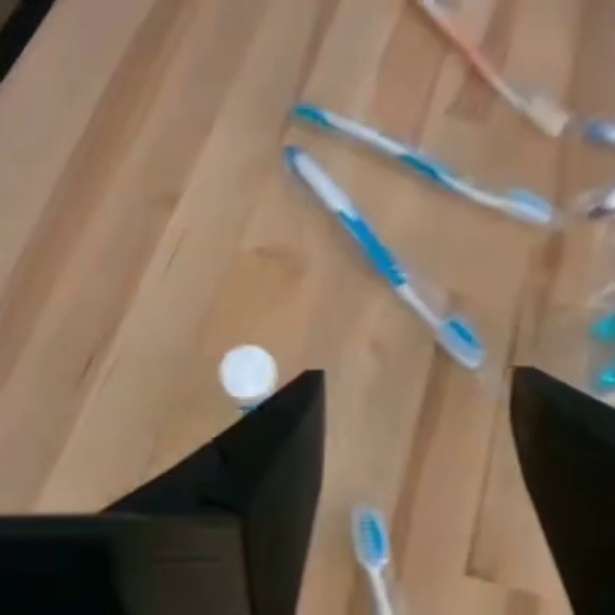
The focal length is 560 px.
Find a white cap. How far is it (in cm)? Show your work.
Pixel: (248, 366)
Opposite edges: (224, 387), (274, 362)
Size in pixels = sqrt((274 - 224)^2 + (387 - 362)^2) = 56 px
Physical size: about 2.2 cm
Depth = focal length * physical size / size in pixels = 560 * 2.2 / 56 = 22.0 cm
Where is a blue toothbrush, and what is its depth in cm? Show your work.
Pixel: (456, 339)
Opposite edges: (283, 152), (480, 363)
Size in pixels = sqrt((480 - 283)^2 + (363 - 152)^2) = 289 px
Physical size: about 18.5 cm
Depth = focal length * physical size / size in pixels = 560 * 18.5 / 289 = 35.8 cm
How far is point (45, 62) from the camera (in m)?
0.369
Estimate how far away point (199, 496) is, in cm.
6.0
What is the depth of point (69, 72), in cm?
36.8
